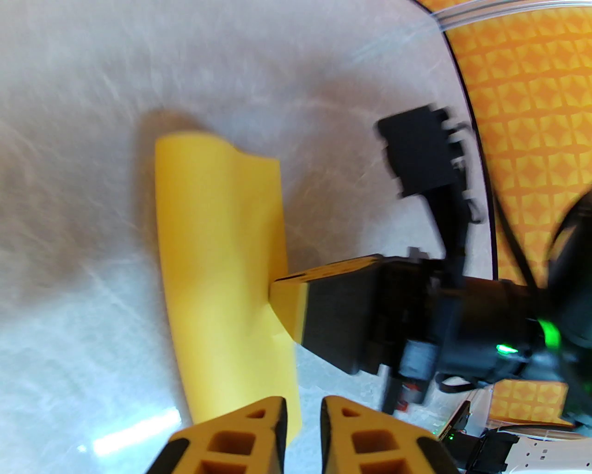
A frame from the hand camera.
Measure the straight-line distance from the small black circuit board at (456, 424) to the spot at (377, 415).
The actual distance between the small black circuit board at (456, 424) and the spot at (377, 415) is close to 50.2 cm.
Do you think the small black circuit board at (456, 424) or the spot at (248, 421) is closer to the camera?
The small black circuit board at (456, 424) and the spot at (248, 421) differ in depth, and the closer of them is the spot at (248, 421).
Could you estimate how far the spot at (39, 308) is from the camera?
The spot at (39, 308) sits 10.8 cm from the camera.
